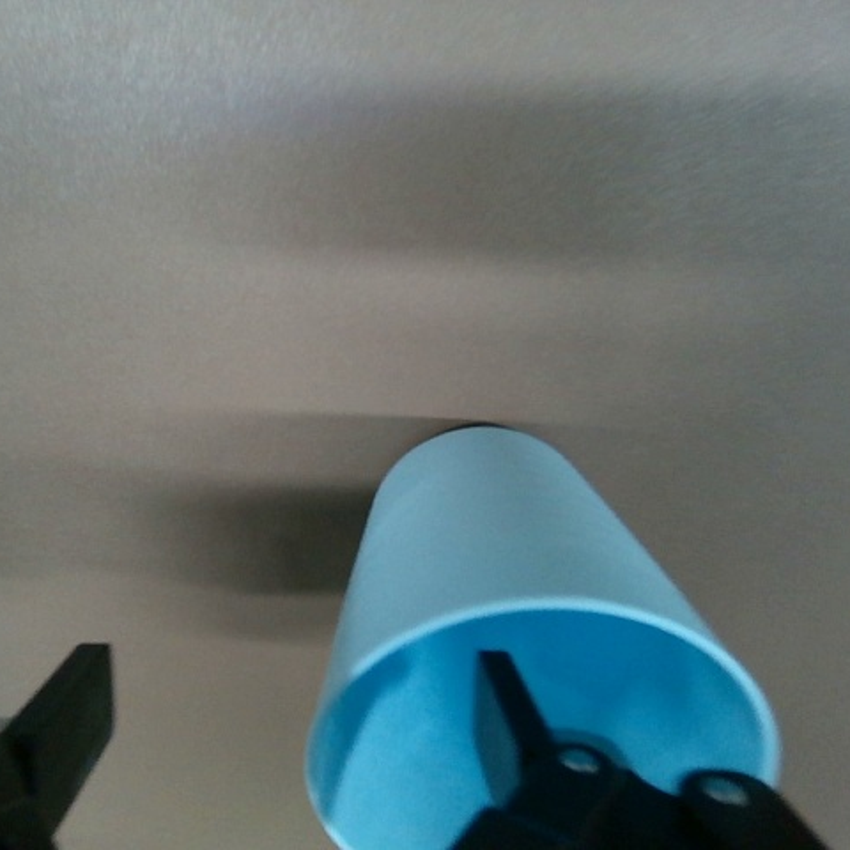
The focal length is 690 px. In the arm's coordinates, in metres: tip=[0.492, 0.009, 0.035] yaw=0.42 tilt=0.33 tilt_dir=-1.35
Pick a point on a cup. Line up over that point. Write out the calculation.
Cup: at (509, 530)
Where the gripper would land: (311, 582)
Offset right in the image ~ 0.045 m
Offset up in the image ~ 0.056 m
Image right, in the arm's axes = (cos(yaw), sin(yaw)) = (cos(0.42), sin(0.42)) = (0.913, 0.408)
Image up, in the arm's axes = (-sin(yaw), cos(yaw)) = (-0.408, 0.913)
Move = offset right * image right + offset up * image up = 0.045 * (0.913, 0.408) + 0.056 * (-0.408, 0.913) = (0.018, 0.069) m
New position = tip + move = (0.492, 0.009) + (0.018, 0.069) = (0.510, 0.078) m
Distance to move = sqrt(0.018**2 + 0.069**2) = 0.071 m
Lined up before the move (within 0.02 m)? 0.071 >= 0.02, so no
